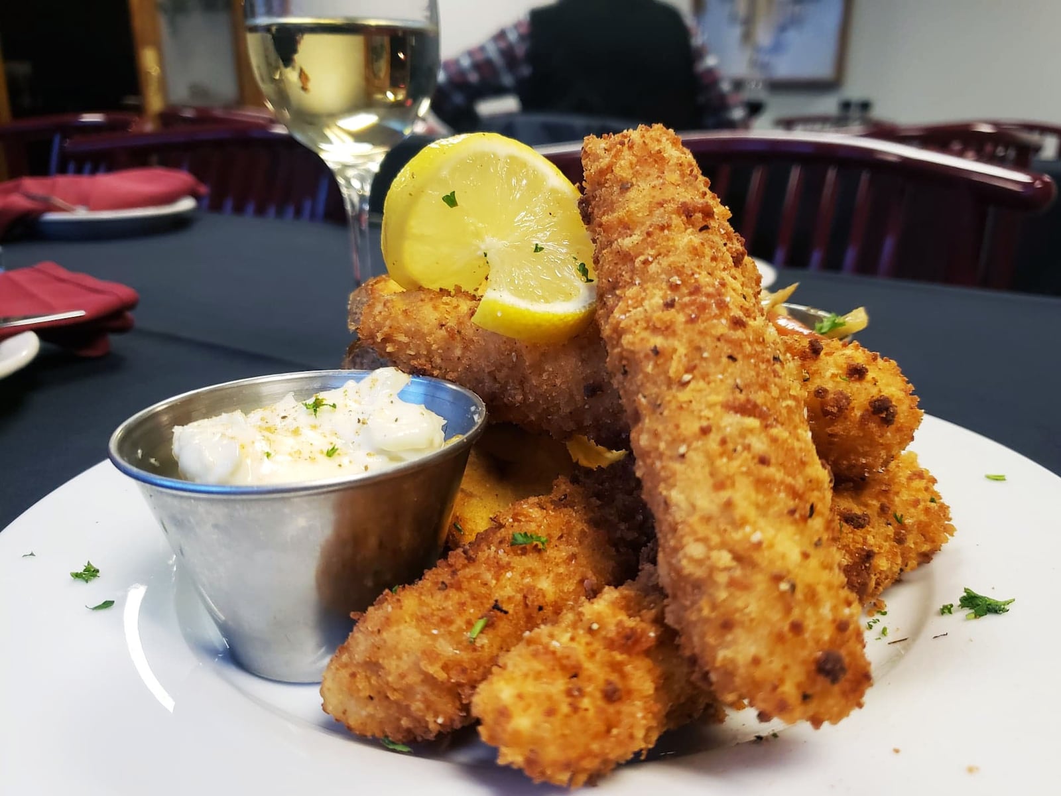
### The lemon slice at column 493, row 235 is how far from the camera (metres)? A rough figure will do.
0.25 metres from the camera.

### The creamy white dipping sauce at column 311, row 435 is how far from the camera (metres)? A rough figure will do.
0.22 metres from the camera.

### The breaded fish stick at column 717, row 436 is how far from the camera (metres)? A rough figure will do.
0.20 metres from the camera.

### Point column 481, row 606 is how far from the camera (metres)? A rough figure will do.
0.21 metres from the camera.

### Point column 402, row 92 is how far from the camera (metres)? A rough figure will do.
0.31 metres from the camera.

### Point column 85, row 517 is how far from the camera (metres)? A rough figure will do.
0.24 metres from the camera.

